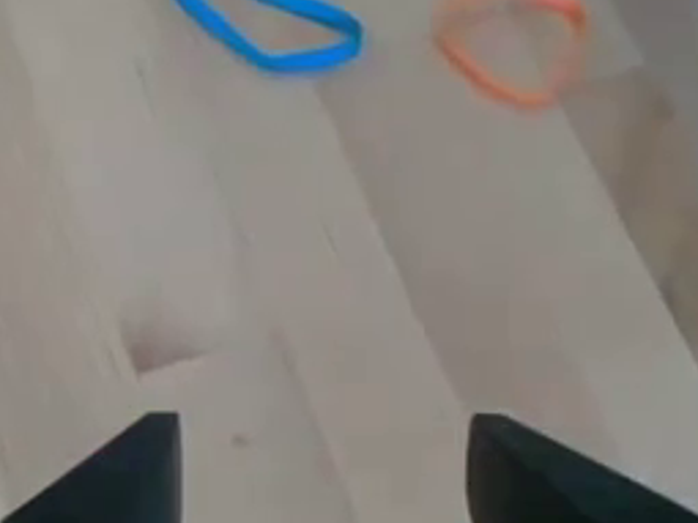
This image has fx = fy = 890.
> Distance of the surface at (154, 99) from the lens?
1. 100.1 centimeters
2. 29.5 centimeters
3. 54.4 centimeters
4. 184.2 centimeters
2
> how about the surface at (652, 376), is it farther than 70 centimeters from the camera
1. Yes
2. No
2
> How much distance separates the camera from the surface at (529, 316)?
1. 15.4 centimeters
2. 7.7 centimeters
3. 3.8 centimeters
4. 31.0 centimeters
4
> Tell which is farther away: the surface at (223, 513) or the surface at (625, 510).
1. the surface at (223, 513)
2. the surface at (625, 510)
1
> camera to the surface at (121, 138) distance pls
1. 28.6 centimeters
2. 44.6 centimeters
1
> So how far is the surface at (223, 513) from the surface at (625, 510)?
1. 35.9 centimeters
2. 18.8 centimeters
2
